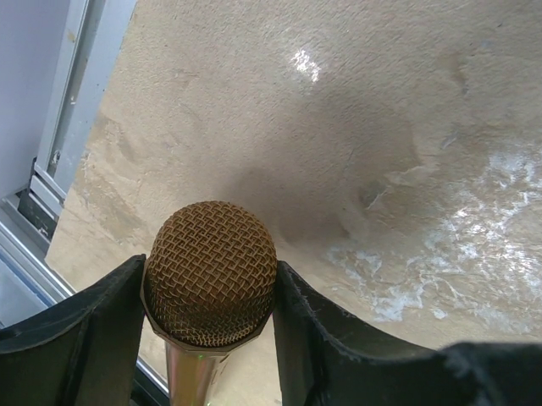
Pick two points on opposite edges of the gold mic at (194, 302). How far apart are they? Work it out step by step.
True size ≈ 4.6 cm
Edge pixels: (142, 298), (271, 309)
Size in pixels = sqrt((271 - 142)^2 + (309 - 298)^2) = 129 px
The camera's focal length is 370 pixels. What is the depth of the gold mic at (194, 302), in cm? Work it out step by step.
Depth = focal length * true size / size in pixels = 370 * 4.6 / 129 = 13.2 cm
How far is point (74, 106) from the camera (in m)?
0.21
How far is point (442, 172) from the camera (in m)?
0.11
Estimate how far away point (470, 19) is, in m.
0.09
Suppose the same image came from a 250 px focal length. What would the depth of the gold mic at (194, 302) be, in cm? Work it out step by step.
Depth = focal length * true size / size in pixels = 250 * 4.6 / 129 = 8.9 cm
